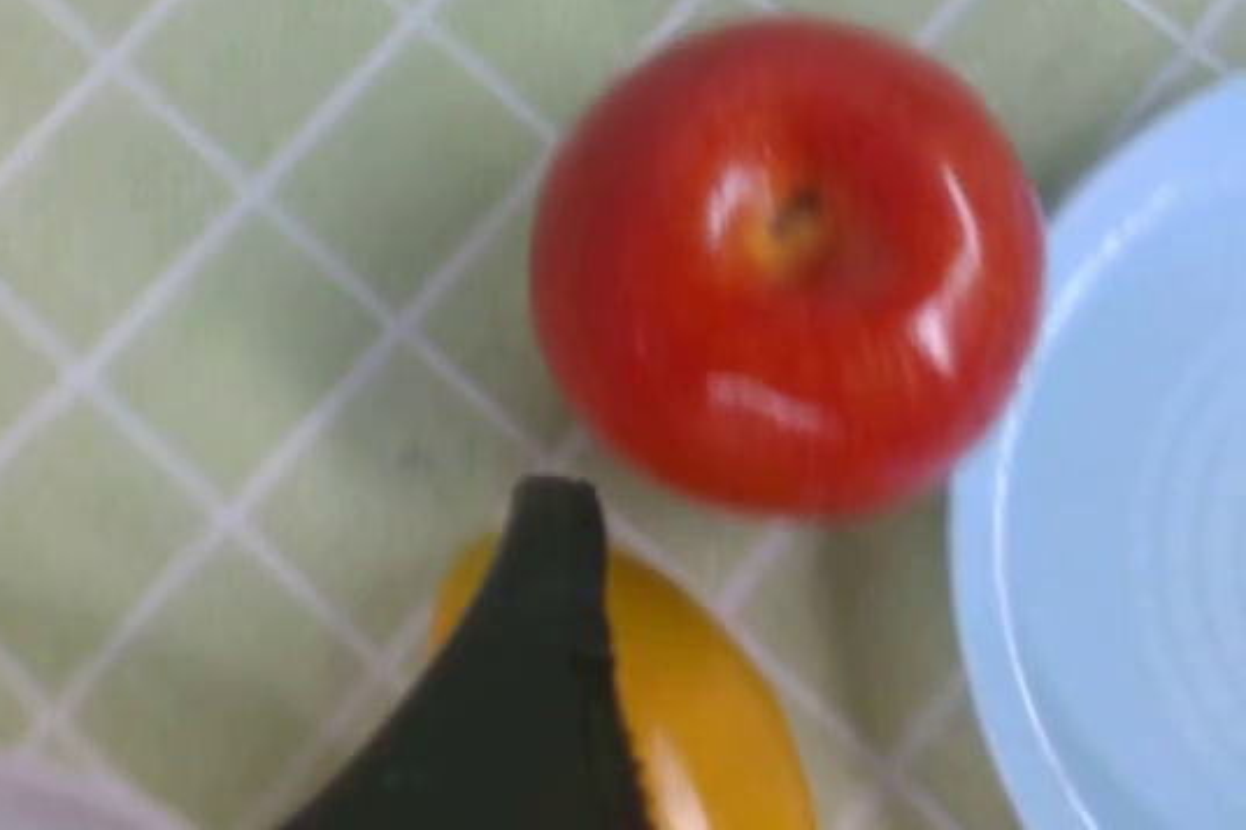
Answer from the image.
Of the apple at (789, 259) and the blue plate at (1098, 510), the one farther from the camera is the blue plate.
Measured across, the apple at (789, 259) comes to 0.075 m.
